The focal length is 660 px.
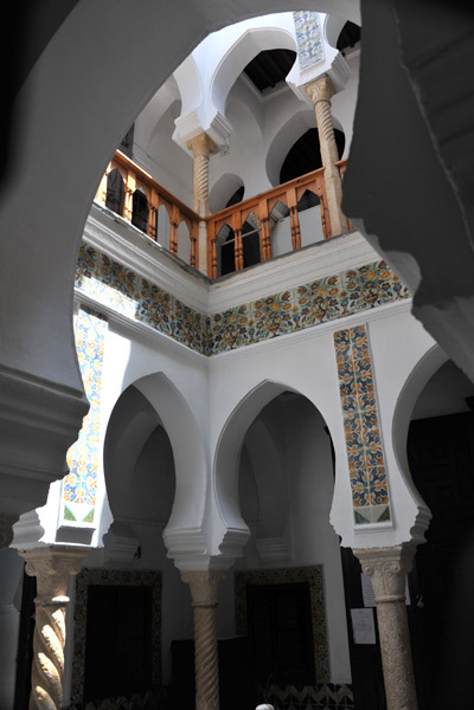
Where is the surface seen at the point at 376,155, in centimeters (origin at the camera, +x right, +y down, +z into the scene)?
(22, -32, 106)

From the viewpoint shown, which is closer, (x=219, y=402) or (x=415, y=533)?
(x=415, y=533)

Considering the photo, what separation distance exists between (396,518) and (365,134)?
433 centimetres

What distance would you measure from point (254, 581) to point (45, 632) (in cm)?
409

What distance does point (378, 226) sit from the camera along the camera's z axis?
3.53ft

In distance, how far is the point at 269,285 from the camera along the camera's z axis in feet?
20.1

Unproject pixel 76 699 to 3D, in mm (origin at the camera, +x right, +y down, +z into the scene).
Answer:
(-1527, 3286, 6258)

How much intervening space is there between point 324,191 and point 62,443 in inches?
191

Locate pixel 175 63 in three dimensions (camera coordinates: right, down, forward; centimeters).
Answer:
(-19, -89, 200)

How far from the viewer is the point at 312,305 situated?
5.83 metres

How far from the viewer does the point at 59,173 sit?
1946 mm

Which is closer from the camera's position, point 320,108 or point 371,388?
point 371,388

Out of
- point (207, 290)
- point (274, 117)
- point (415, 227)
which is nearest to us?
point (415, 227)

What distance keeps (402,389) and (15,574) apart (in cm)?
413

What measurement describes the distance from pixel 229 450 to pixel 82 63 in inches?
181

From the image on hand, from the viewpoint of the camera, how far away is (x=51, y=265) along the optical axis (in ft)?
6.53

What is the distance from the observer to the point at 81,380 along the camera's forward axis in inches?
80.6

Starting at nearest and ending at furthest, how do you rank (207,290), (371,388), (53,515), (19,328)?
(19,328)
(53,515)
(371,388)
(207,290)

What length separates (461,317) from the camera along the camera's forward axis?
3.32 feet

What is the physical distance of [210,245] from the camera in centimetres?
670

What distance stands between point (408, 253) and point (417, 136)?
180 millimetres

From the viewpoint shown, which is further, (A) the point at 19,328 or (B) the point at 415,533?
(B) the point at 415,533

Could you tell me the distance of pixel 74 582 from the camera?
21.7 ft
